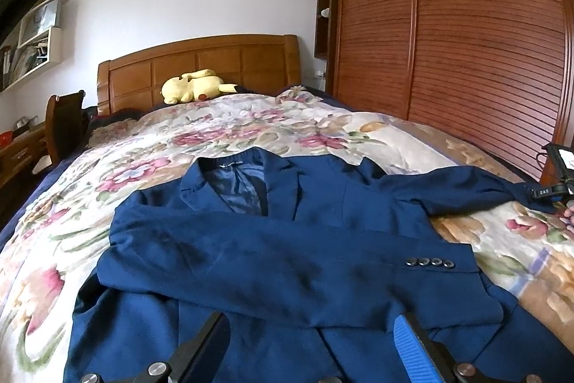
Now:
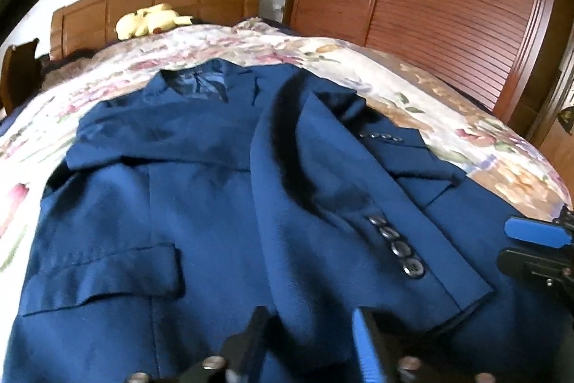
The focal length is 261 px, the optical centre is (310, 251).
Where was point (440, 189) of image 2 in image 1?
[488, 338]
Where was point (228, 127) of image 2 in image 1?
[264, 256]
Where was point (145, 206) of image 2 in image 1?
hidden
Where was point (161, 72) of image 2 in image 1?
[199, 161]
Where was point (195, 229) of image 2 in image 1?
out of view
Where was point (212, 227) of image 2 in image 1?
out of view
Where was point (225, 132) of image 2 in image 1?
[261, 266]
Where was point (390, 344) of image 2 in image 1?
on the gripper
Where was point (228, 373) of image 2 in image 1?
on the gripper
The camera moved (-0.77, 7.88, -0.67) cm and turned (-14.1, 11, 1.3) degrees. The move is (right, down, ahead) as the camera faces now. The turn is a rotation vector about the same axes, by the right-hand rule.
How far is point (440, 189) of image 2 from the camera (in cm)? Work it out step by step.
In image 1: (488, 338)
Lens distortion: too large to triangulate
Depth ≈ 21.6 cm
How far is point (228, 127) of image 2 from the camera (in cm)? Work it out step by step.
In image 1: (264, 256)
Lens distortion: too large to triangulate
Depth ≈ 25.0 cm
